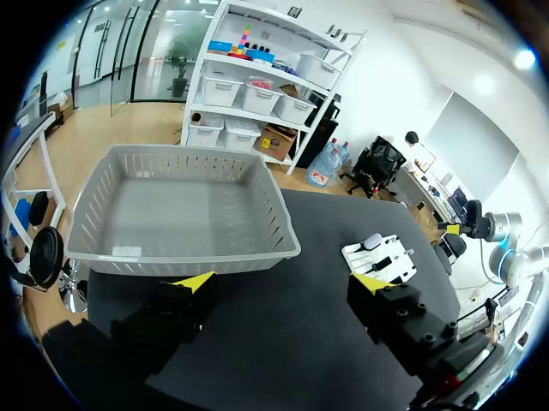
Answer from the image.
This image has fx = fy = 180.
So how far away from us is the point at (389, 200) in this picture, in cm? approx. 270.9cm
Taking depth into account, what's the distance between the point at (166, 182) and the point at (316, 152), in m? approx. 1.944m
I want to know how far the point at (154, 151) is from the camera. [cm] approx. 28.1cm
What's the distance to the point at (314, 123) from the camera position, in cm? approx. 158.0cm
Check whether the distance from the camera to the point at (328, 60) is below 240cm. yes
